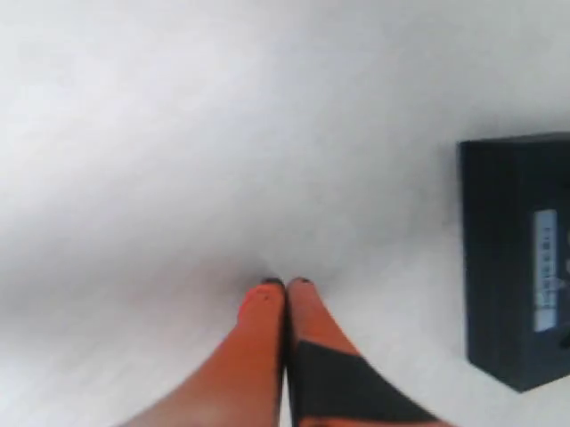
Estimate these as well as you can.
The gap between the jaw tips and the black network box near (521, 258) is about 7.6cm.
